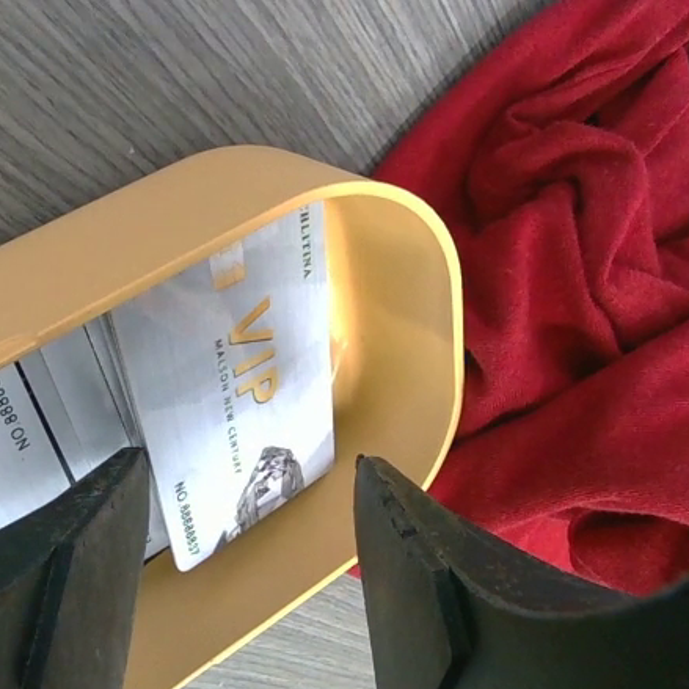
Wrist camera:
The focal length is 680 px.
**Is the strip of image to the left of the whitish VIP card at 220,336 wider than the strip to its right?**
no

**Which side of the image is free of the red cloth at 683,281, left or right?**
left

